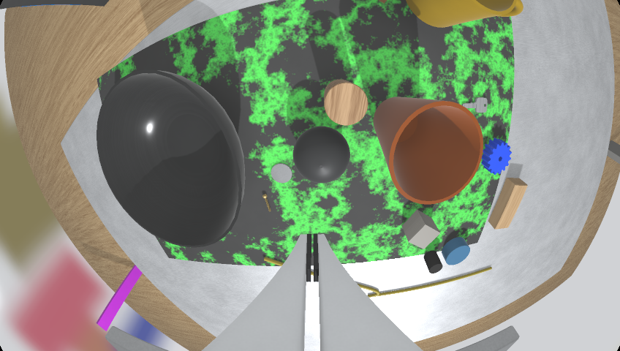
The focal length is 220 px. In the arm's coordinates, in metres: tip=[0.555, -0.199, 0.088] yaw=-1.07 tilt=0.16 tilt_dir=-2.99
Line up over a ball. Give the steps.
Ball: at (321, 154)
Going straight down, the gripper lands at: (318, 159)
Error right in the picture ≈ 0.002 m
Error up in the picture ≈ 0.004 m
Picture right, in the arm's axes = (cos(yaw), sin(yaw)) = (cos(-1.07), sin(-1.07)) = (0.480, -0.877)
Picture up, in the arm's axes = (-sin(yaw), cos(yaw)) = (0.877, 0.480)
Move = error right · picture right + error up · picture up = 0.002 · (0.480, -0.877) + 0.004 · (0.877, 0.480) = (0.004, 0.000) m
Target = tip + move = (0.555, -0.199) + (0.004, 0.000) = (0.559, -0.199) m
Length of the move = √(0.004² + 0.000²) = 0.004 m
Already lined up (within 0.02 m)? 0.004 < 0.02, so yes
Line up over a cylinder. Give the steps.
Cylinder: at (345, 102)
Going straight down, the gripper lands at: (318, 159)
Error right in the picture ≈ 0.020 m
Error up in the picture ≈ 0.052 m
Picture right, in the arm's axes = (cos(yaw), sin(yaw)) = (cos(-1.07), sin(-1.07)) = (0.480, -0.877)
Picture up, in the arm's axes = (-sin(yaw), cos(yaw)) = (0.877, 0.480)
Move = error right · picture right + error up · picture up = 0.020 · (0.480, -0.877) + 0.052 · (0.877, 0.480) = (0.055, 0.007) m
Target = tip + move = (0.555, -0.199) + (0.055, 0.007) = (0.610, -0.192) m
Length of the move = √(0.055² + 0.007²) = 0.055 m
Already lined up (within 0.02 m)? 0.055 ≥ 0.02, so no
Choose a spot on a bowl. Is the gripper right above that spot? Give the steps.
Bowl: at (171, 157)
Going straight down, the gripper lands at: (318, 159)
Error right in the picture ≈ -0.199 m
Error up in the picture ≈ -0.019 m
Picture right, in the arm's axes = (cos(yaw), sin(yaw)) = (cos(-1.07), sin(-1.07)) = (0.480, -0.877)
Picture up, in the arm's axes = (-sin(yaw), cos(yaw)) = (0.877, 0.480)
Move = error right · picture right + error up · picture up = -0.199 · (0.480, -0.877) + (-0.019) · (0.877, 0.480) = (-0.112, 0.165) m
Target = tip + move = (0.555, -0.199) + (-0.112, 0.165) = (0.443, -0.034) m
Length of the move = √((-0.112)² + 0.165²) = 0.199 m
Lined up (within 0.02 m)? 0.199 ≥ 0.02, so no
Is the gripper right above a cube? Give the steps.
Cube: at (420, 229)
Going straight down, the gripper lands at: (318, 159)
Error right in the picture ≈ 0.131 m
Error up in the picture ≈ -0.102 m
Picture right, in the arm's axes = (cos(yaw), sin(yaw)) = (cos(-1.07), sin(-1.07)) = (0.480, -0.877)
Picture up, in the arm's axes = (-sin(yaw), cos(yaw)) = (0.877, 0.480)
Move = error right · picture right + error up · picture up = 0.131 · (0.480, -0.877) + (-0.102) · (0.877, 0.480) = (-0.027, -0.164) m
Target = tip + move = (0.555, -0.199) + (-0.027, -0.164) = (0.528, -0.363) m
Length of the move = √((-0.027)² + (-0.164)²) = 0.166 m
Lined up (within 0.02 m)? 0.166 ≥ 0.02, so no
